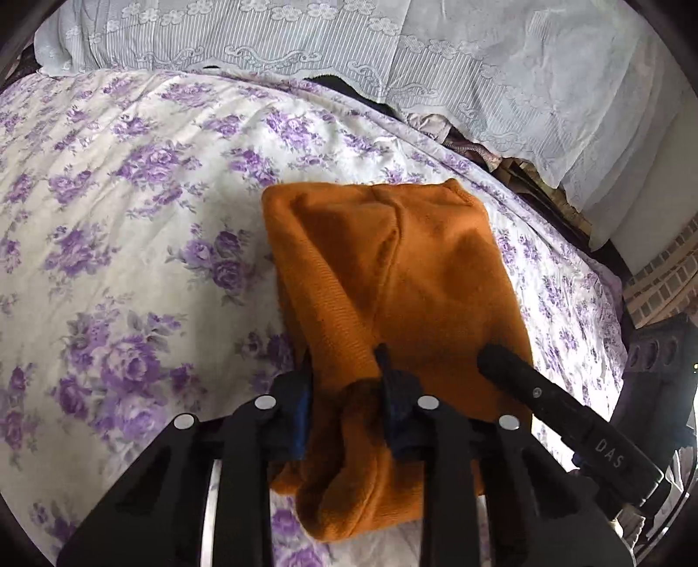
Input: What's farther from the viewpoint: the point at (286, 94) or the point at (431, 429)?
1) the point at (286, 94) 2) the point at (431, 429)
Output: 1) the point at (286, 94)
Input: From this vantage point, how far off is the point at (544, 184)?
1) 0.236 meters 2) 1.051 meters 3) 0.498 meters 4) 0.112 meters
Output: 3) 0.498 meters
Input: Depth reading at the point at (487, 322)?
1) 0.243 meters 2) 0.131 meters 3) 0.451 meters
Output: 2) 0.131 meters
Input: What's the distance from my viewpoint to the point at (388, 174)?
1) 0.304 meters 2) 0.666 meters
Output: 1) 0.304 meters
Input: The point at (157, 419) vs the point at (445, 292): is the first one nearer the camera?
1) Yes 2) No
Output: 1) Yes
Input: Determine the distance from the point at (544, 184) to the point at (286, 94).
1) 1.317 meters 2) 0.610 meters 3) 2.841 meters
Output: 2) 0.610 meters
